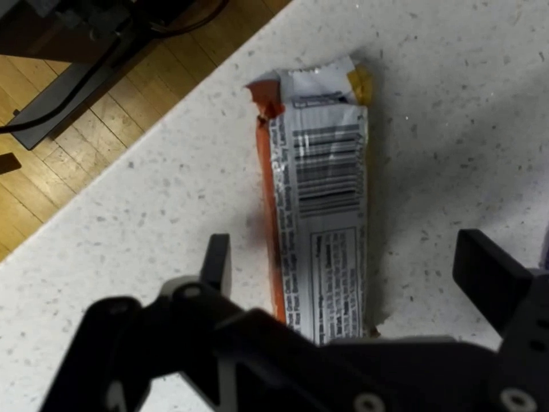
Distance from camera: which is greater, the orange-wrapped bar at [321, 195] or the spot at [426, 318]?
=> That would be the spot at [426, 318].
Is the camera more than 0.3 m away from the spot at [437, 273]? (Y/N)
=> N
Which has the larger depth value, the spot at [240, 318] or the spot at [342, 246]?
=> Farther: the spot at [342, 246]
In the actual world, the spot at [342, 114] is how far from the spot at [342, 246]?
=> Roughly 0.049 m.
